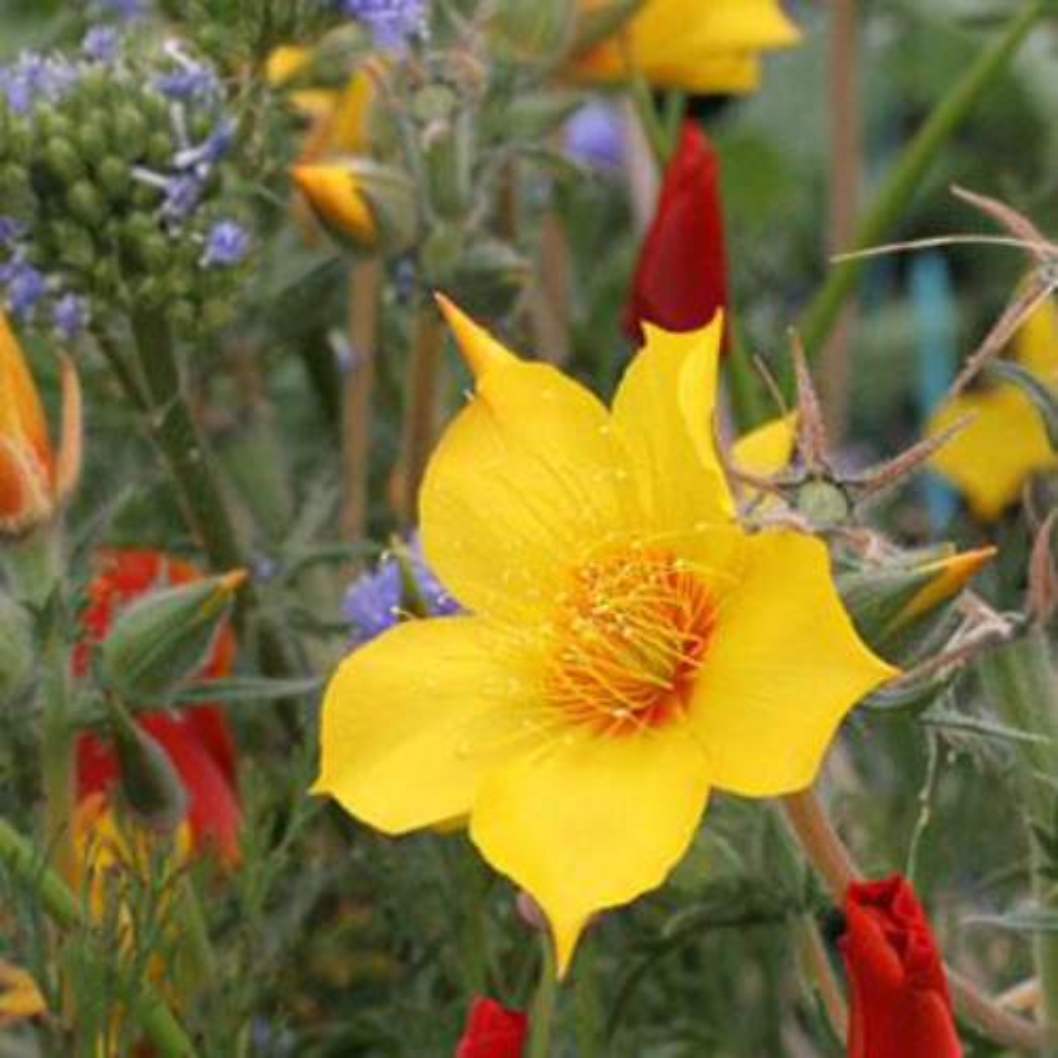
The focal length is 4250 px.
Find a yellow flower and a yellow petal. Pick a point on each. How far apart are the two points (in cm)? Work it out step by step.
Yellow flower: pixel (589, 640), depth ≈ 40.4 cm
Yellow petal: pixel (779, 669), depth ≈ 38.2 cm
Difference in the image plane ≈ 1.7 cm
Depth difference = 40.4 − 38.2 = 2.2 cm
Total distance = √(difference in the image plane² + depth difference²) = √(1.7² + 2.2²) = 2.8 cm
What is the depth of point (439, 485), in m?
0.410
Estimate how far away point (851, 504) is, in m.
0.389
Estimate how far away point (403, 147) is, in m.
0.483
